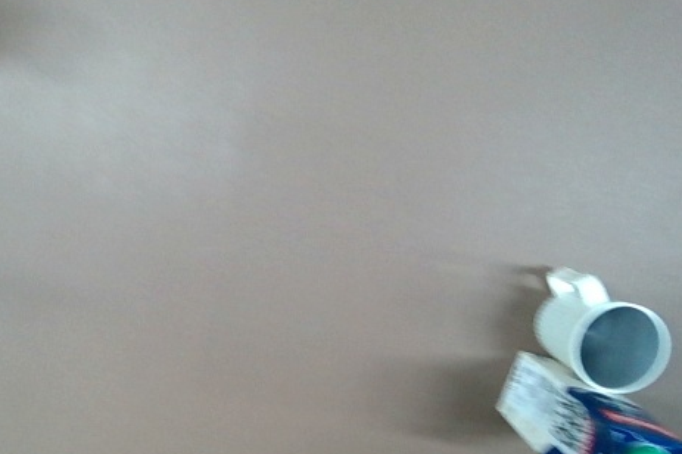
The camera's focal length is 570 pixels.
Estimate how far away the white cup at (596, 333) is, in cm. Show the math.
Real size ≈ 12.1 cm
Edges: (546, 304), (661, 372)
Size in pixels = √((661 - 546)² + (372 - 304)²) = 134 px
Distance = focal length × real size / size in pixels = 570 × 12.1 / 134 = 51.5 cm
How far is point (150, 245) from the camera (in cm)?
62.0
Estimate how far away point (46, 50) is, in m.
0.59
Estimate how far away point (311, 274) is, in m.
0.61
